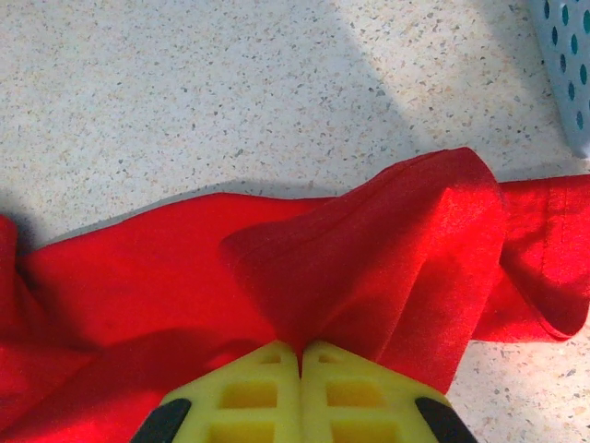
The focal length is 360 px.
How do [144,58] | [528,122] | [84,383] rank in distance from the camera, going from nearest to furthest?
[528,122], [84,383], [144,58]

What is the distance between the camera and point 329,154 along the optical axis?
22.8 centimetres

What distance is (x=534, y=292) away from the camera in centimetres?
17.2

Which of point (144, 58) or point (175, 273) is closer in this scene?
point (175, 273)

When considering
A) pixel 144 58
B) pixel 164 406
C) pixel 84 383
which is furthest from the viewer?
pixel 144 58

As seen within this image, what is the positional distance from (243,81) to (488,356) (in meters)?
0.230

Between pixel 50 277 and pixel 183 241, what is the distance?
0.127 metres

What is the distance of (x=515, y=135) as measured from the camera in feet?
0.632

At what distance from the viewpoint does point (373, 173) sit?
0.217m

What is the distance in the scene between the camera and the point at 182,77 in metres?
0.278

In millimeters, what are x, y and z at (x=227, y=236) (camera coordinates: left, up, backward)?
(45, -7, -235)

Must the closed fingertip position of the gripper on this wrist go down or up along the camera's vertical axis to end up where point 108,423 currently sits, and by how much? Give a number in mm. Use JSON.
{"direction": "down", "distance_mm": 78}

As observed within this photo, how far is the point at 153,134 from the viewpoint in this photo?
0.923ft

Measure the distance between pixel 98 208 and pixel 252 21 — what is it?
0.619 feet

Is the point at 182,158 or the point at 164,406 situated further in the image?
the point at 182,158

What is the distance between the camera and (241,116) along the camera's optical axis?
25.5 cm

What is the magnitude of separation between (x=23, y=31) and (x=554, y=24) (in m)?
0.449

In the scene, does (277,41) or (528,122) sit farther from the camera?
(277,41)

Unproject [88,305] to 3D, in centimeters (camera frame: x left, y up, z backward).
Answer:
(15.6, -6.0, -26.8)

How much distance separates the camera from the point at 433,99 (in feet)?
0.689

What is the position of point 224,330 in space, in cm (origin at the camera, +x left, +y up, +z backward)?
(4.7, -6.8, -23.4)

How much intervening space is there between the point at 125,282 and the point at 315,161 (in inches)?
6.36

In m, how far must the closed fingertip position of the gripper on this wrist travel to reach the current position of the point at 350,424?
0.035

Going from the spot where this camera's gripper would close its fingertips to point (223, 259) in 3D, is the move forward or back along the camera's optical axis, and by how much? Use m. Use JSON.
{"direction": "forward", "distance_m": 0.133}

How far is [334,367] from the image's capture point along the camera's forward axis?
0.246ft

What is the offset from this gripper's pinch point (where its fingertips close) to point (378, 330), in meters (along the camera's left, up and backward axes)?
(-0.023, 0.003, -0.016)

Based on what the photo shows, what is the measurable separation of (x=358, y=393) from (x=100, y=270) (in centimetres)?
25.1
